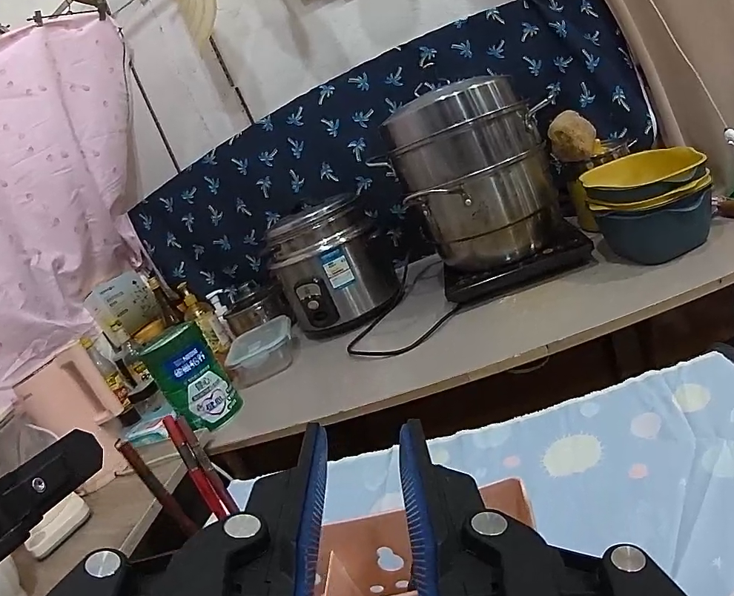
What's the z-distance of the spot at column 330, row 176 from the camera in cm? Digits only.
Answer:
113.9
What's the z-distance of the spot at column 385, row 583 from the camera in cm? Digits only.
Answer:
26.3
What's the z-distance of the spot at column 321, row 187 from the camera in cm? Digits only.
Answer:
115.4
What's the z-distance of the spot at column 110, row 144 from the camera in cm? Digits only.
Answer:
115.7
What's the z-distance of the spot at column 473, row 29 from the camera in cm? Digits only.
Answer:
95.8
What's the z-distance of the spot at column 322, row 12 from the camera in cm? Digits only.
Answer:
109.2
